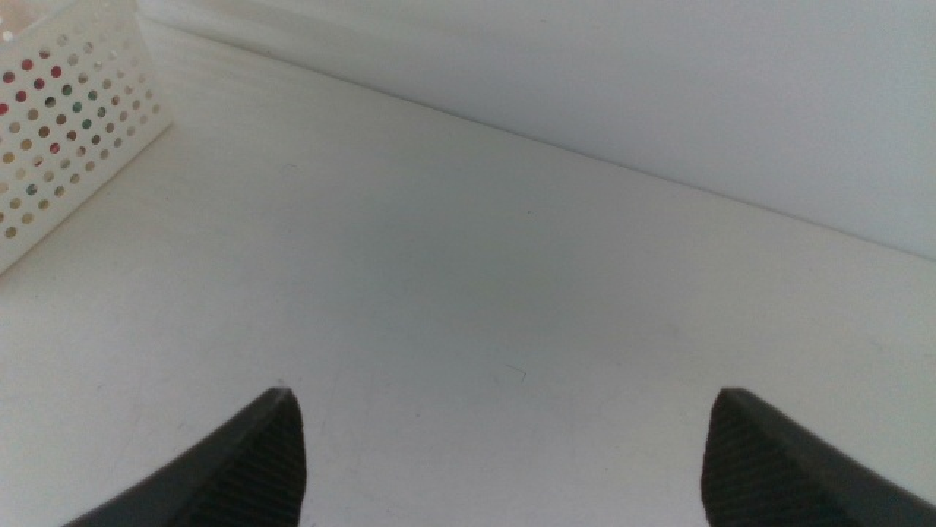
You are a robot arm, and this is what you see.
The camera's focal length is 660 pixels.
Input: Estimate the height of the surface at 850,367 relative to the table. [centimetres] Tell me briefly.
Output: It's 0.0 cm up.
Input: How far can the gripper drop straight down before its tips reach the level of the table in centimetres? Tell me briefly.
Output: I'd estimate 28.4 cm.
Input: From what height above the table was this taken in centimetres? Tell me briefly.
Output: It's 39.6 cm up.
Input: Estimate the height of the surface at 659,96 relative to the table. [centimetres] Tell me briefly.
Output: It's 7.5 cm up.
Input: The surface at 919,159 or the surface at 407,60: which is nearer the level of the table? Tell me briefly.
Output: The surface at 407,60 is lower.
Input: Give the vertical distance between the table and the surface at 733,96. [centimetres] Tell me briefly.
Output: Its height is 9.4 cm.
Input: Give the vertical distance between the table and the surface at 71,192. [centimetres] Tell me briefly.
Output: Its height is 1.7 cm.
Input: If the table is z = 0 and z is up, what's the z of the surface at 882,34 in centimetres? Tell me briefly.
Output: Its height is 16.8 cm.
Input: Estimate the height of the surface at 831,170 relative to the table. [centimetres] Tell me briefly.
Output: Its height is 5.6 cm.
